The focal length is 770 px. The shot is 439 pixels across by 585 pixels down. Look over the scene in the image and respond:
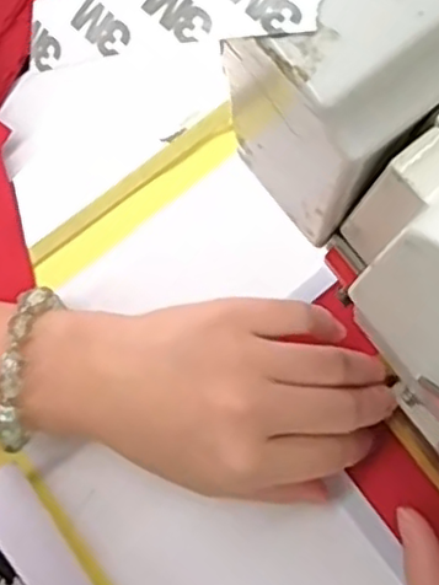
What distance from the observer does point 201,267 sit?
1.267 ft

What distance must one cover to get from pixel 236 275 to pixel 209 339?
0.253 ft

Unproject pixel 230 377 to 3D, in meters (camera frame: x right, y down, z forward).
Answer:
(0.005, 0.031, 0.308)

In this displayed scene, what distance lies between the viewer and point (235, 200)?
381mm

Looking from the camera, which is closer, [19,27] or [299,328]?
[299,328]

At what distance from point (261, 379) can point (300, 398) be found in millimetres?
17

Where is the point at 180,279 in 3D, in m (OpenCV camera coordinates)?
(-0.019, -0.008, 0.386)

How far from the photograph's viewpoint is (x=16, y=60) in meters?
0.381

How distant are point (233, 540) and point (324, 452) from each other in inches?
2.96

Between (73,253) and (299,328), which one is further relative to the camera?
(73,253)

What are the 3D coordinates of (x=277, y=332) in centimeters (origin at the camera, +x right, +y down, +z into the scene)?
(2.3, 1.5, 31.5)

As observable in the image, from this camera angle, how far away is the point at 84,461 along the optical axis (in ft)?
1.220

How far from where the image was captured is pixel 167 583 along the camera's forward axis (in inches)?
14.70

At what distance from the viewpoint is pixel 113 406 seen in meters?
0.322

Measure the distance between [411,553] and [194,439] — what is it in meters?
0.110

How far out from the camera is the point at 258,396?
30.4 cm

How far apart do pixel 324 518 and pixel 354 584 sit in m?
0.029

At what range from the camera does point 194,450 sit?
1.019 ft

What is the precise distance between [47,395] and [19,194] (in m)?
0.108

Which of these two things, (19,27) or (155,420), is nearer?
(155,420)

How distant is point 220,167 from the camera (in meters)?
0.376
